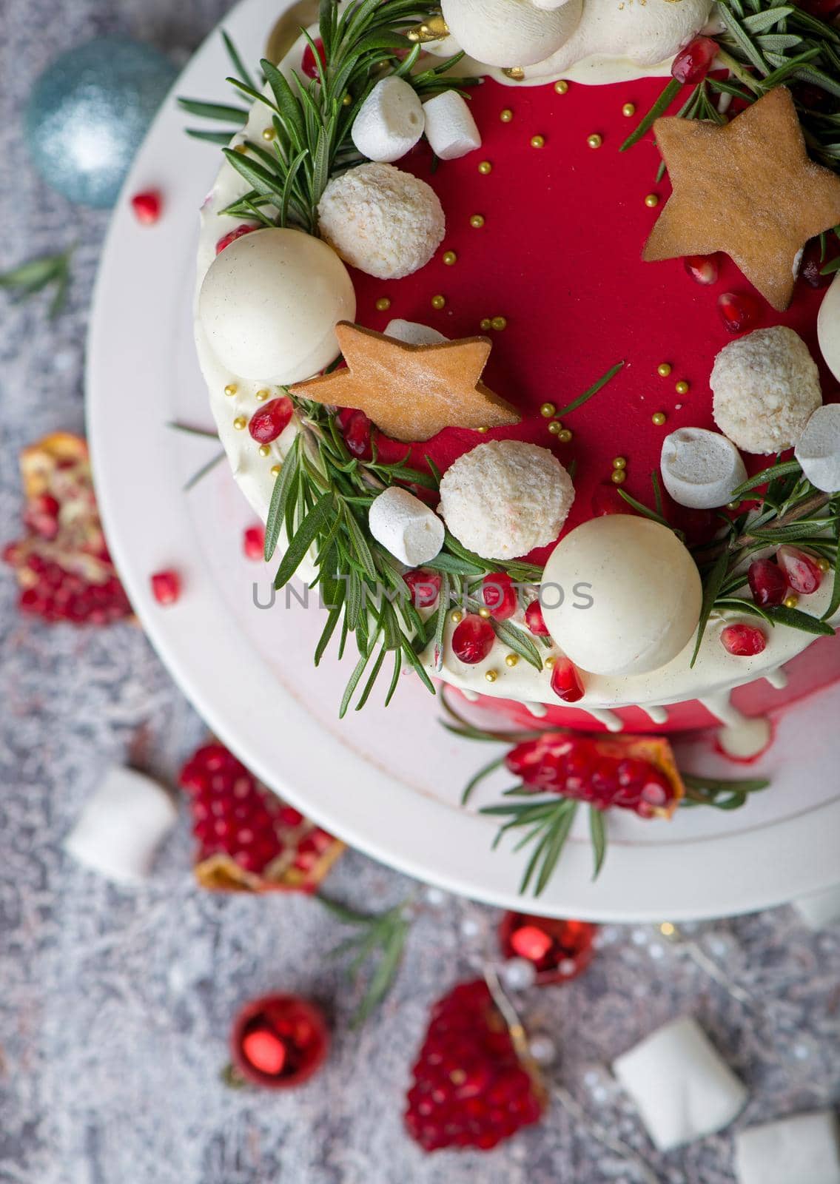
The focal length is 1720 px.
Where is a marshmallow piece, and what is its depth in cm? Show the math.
Location: (680, 1085)
Edge pixels: (644, 1040), (717, 1130)
Size in pixels = sqrt((717 - 644)^2 + (1130 - 1040)^2) = 116 px
True size ≈ 3.4 cm
Depth = focal length * true size / size in pixels = 1720 * 3.4 / 116 = 50.4 cm
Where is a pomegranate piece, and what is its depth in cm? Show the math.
Location: (469, 1077)
Edge pixels: (469, 983), (471, 1146)
Size in pixels = sqrt((471 - 469)^2 + (1146 - 983)^2) = 163 px
True size ≈ 4.7 cm
Depth = focal length * true size / size in pixels = 1720 * 4.7 / 163 = 49.6 cm
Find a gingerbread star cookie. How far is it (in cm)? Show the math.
Location: (411, 385)
Edge pixels: (295, 382), (518, 414)
Size in pixels = sqrt((518 - 295)^2 + (414 - 382)^2) = 225 px
True size ≈ 4.7 cm
Depth = focal length * true size / size in pixels = 1720 * 4.7 / 225 = 35.9 cm
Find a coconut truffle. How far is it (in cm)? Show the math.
Location: (506, 499)
Edge pixels: (441, 509), (573, 488)
Size in pixels = sqrt((573 - 441)^2 + (509 - 488)^2) = 134 px
True size ≈ 2.8 cm
Depth = focal length * true size / size in pixels = 1720 * 2.8 / 134 = 35.9 cm
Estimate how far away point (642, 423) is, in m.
0.377
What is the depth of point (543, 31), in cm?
36.1
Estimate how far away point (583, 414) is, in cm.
37.8
